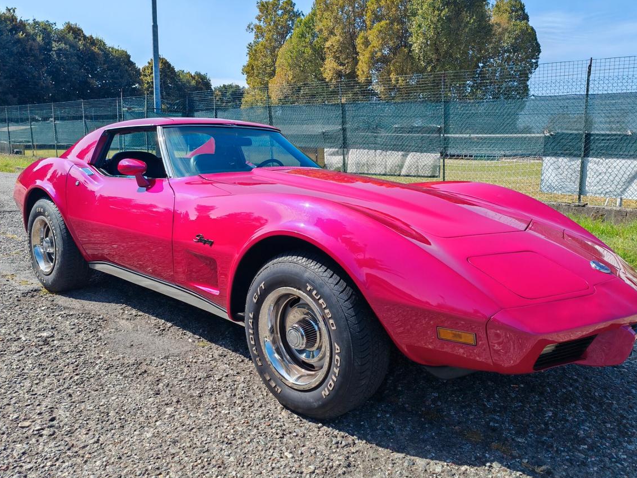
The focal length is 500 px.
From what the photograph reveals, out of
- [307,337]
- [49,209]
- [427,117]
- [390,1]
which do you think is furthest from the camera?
[390,1]

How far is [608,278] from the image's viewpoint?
6.73 feet

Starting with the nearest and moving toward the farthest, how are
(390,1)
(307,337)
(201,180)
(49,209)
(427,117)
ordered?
1. (307,337)
2. (201,180)
3. (49,209)
4. (427,117)
5. (390,1)

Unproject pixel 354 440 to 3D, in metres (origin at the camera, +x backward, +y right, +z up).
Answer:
(-2.02, 0.15, -0.81)

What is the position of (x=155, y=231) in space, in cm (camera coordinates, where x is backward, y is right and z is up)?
(-282, -92, 4)

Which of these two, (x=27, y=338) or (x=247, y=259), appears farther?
(x=27, y=338)

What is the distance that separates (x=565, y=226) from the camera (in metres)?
2.78

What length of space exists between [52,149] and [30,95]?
32.7m

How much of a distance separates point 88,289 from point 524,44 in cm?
5348

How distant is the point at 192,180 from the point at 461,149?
7.01 metres

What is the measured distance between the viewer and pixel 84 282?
12.5 feet

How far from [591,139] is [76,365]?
732cm

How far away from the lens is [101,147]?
364cm

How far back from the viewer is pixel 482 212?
2.52 metres

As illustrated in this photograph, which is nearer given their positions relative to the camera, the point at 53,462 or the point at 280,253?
the point at 53,462

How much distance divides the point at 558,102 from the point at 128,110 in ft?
41.5

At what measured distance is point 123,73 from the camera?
56.6m

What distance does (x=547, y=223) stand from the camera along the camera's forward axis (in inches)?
107

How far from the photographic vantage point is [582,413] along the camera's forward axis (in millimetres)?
2202

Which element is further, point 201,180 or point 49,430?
point 201,180

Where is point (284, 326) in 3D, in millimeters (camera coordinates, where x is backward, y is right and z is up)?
(-2281, -153, -399)

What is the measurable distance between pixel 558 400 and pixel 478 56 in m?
36.4

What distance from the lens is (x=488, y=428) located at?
2.09 m
